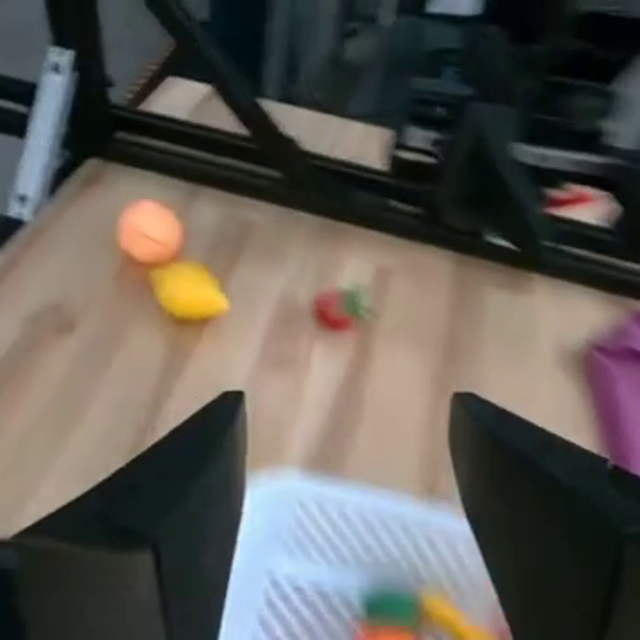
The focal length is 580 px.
After a horizontal mirror of the image, is the lemon found to the left or right of the berry?
a) left b) right
b
If this image were projected onto a see-through screen, is the lemon on the left or right for viewers behind the screen?
a) left b) right
b
